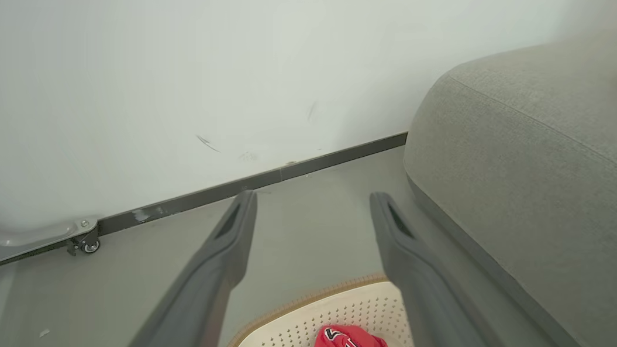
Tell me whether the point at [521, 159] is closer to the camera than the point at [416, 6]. Yes.
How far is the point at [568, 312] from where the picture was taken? 36.5 cm.
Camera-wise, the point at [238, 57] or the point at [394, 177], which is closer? The point at [238, 57].
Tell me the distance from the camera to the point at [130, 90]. 55.9 cm.
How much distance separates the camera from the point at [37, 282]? 63.4 cm.
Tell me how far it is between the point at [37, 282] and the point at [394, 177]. 89.4 cm.
